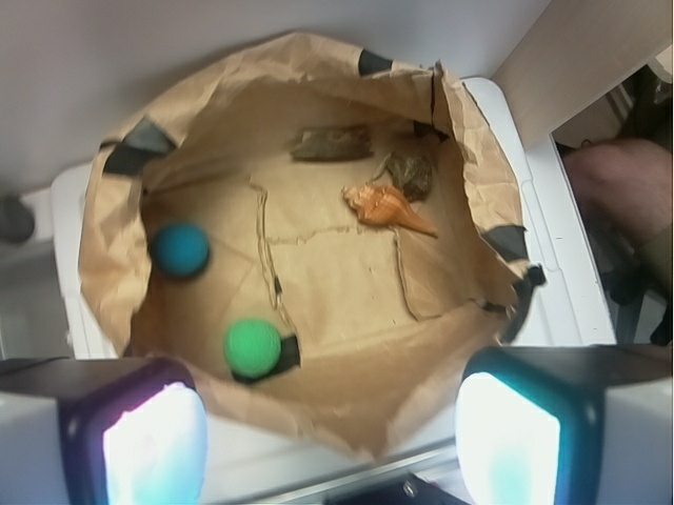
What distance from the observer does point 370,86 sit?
0.22 m

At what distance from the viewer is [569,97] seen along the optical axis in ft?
0.79

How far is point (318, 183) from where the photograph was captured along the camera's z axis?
0.30m

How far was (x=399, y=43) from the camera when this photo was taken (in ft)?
0.80

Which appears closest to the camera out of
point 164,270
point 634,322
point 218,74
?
point 218,74

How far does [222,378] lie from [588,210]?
0.57 m

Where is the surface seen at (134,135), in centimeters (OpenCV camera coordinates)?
(-10.0, -6.6, 18.2)

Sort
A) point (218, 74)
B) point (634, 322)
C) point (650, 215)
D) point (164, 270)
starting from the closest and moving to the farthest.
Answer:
point (218, 74) < point (164, 270) < point (650, 215) < point (634, 322)

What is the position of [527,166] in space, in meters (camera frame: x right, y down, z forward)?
(0.189, -0.083, 0.308)

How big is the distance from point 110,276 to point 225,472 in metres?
0.19

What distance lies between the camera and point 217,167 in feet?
0.96

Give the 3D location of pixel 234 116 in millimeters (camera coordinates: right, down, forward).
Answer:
(-65, -107, 260)

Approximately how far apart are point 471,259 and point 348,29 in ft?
0.64

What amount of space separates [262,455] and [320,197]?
8.50 inches

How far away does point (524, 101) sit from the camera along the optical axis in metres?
0.29

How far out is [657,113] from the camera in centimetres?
51.2

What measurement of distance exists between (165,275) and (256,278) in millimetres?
69

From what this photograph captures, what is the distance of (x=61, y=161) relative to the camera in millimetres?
280

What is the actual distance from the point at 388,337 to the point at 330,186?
13.5 cm

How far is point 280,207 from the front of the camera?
11.64 inches

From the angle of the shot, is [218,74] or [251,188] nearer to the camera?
[218,74]

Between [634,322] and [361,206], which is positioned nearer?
[361,206]

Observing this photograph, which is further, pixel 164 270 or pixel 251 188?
pixel 251 188
